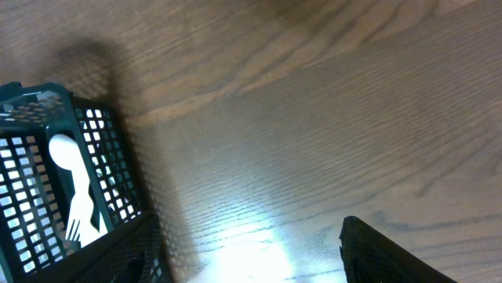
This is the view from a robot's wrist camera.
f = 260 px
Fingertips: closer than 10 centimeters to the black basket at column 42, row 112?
no

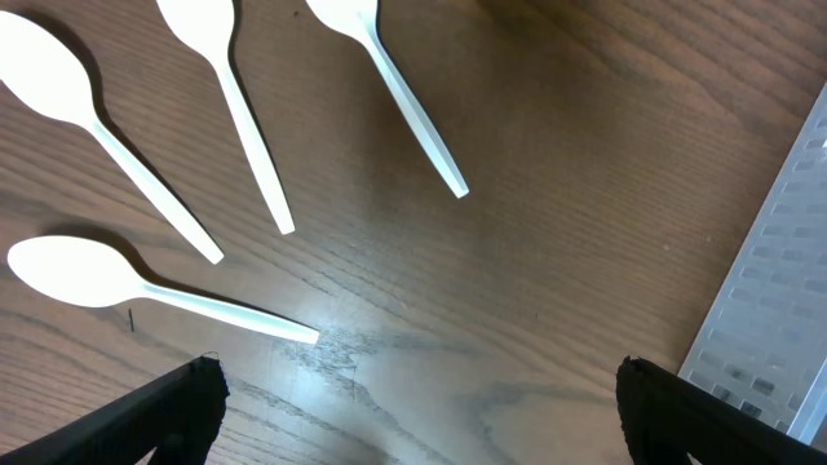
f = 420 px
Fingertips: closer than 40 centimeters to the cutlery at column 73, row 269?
yes

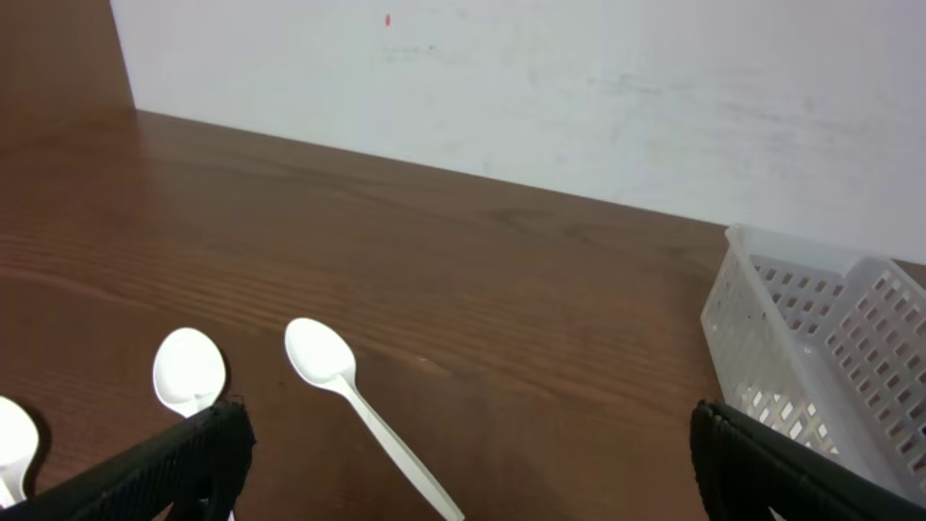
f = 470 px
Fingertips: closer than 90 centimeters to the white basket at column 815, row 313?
yes

